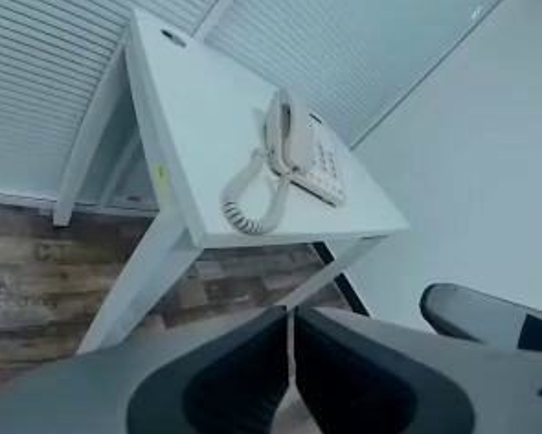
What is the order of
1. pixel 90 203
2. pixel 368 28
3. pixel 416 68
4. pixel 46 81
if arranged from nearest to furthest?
1. pixel 46 81
2. pixel 368 28
3. pixel 90 203
4. pixel 416 68

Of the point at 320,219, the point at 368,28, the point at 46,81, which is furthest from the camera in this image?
the point at 368,28

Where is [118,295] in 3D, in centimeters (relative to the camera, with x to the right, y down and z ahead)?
(-24.0, 12.8, 41.6)

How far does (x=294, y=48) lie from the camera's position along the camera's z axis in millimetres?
801

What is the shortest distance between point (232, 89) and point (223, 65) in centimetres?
14.0

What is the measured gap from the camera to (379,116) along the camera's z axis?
1349 mm

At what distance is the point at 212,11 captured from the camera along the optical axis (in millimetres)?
578

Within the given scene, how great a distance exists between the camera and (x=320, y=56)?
2.850 ft

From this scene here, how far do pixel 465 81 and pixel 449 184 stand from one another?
54.4 centimetres

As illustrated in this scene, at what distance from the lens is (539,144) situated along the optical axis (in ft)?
3.139

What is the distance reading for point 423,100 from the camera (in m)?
1.233

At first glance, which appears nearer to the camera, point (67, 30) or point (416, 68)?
point (67, 30)

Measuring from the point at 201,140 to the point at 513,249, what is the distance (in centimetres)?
150.2

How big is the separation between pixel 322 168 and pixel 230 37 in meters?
0.514

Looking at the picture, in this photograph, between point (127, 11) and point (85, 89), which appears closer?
point (127, 11)

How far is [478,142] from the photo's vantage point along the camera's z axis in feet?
3.690

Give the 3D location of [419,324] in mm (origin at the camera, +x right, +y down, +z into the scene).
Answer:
(840, 645, 1459)

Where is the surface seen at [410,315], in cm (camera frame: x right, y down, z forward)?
(78.8, 58.8, 147.6)

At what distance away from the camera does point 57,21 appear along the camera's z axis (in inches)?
17.51

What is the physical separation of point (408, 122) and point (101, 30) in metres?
1.382

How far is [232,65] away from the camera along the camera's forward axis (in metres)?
0.697

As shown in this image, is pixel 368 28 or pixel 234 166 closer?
pixel 234 166

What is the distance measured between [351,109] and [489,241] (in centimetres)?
96.1
